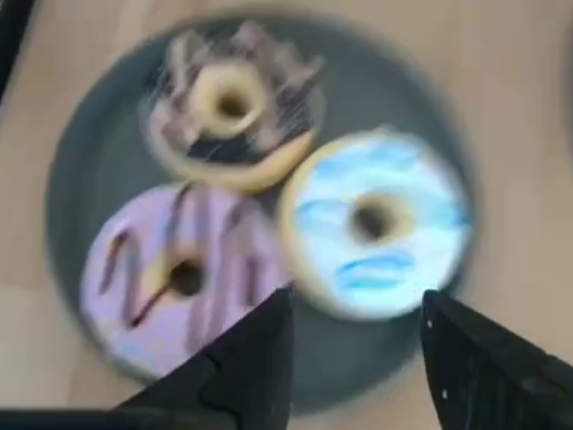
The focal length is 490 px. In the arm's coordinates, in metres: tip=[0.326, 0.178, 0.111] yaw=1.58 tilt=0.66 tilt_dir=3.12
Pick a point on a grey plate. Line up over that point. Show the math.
Grey plate: pixel (349, 353)
Where the gripper would land: (333, 358)
Offset right in the picture: about 0.008 m
Offset up in the picture: about 0.002 m
Picture right, in the arm's axes = (cos(yaw), sin(yaw)) = (cos(1.58), sin(1.58)) = (-0.009, 1.000)
Picture up, in the arm's axes = (-sin(yaw), cos(yaw)) = (-1.000, -0.009)
Move = offset right * picture right + offset up * picture up = 0.008 * (-0.009, 1.000) + 0.002 * (-1.000, -0.009) = (-0.002, 0.008) m
Goal = tip + move = (0.326, 0.178) + (-0.002, 0.008) = (0.324, 0.186) m
Length of the move = sqrt((-0.002)^2 + 0.008^2) = 0.008 m
Lined up before moving (within 0.02 m)? 0.008 < 0.02, so yes
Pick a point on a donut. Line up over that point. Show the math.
Donut: pixel (184, 269)
Where the gripper would land: (333, 358)
Offset right in the picture: about -0.063 m
Offset up in the picture: about 0.034 m
Picture right, in the arm's axes = (cos(yaw), sin(yaw)) = (cos(1.58), sin(1.58)) = (-0.009, 1.000)
Picture up, in the arm's axes = (-sin(yaw), cos(yaw)) = (-1.000, -0.009)
Move = offset right * picture right + offset up * picture up = -0.063 * (-0.009, 1.000) + 0.034 * (-1.000, -0.009) = (-0.033, -0.063) m
Goal = tip + move = (0.326, 0.178) + (-0.033, -0.063) = (0.293, 0.115) m
Length of the move = sqrt((-0.033)^2 + (-0.063)^2) = 0.071 m
Lined up before moving (within 0.02 m)? 0.071 >= 0.02, so no
